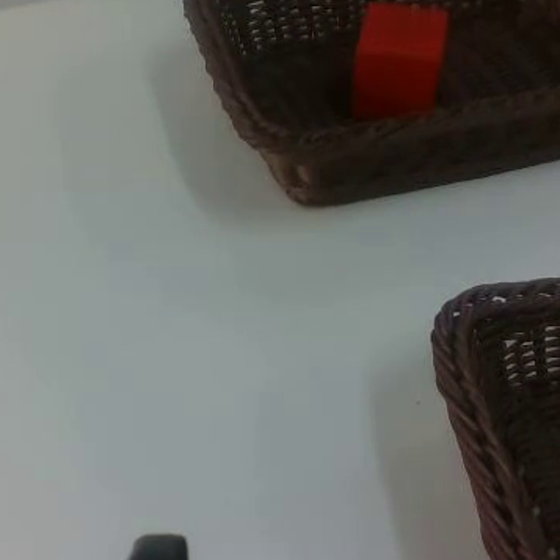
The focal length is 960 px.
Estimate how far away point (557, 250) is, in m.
0.548
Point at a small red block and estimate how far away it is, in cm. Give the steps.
Position in the image: (402, 43)
Edge pixels: (357, 59), (439, 68)
Size in pixels = sqrt((439 - 357)^2 + (68 - 59)^2) = 82 px
Real size: about 4.8 cm
Distance = focal length * real size / size in pixels = 960 * 4.8 / 82 = 56.2 cm
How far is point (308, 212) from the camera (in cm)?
57.8
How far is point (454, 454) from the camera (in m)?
0.464
